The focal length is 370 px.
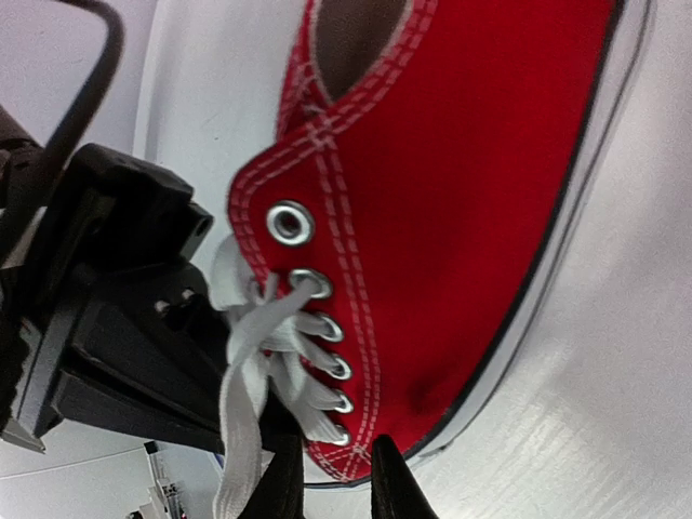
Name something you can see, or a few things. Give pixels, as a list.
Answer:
- hanging lace [237, 406]

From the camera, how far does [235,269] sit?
0.281 feet

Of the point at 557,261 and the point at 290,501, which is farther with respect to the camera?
the point at 557,261

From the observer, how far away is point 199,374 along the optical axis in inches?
3.93

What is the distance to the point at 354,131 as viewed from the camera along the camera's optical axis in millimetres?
64

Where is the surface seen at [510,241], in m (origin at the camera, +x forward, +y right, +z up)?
(0.070, 0.035, 0.004)

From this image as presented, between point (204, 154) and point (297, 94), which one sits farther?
point (204, 154)

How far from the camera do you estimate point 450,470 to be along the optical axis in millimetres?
125

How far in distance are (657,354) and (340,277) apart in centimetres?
8.5

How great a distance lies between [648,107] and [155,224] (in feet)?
0.483

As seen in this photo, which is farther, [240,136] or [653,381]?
[240,136]

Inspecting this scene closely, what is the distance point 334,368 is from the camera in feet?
0.327

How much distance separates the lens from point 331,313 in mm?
86

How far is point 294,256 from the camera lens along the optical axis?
77 mm

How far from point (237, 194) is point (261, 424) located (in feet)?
0.245

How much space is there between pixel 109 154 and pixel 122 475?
6.143 ft

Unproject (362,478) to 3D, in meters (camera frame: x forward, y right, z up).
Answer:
(0.116, 0.009, -0.077)

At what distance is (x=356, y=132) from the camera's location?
6.4 cm
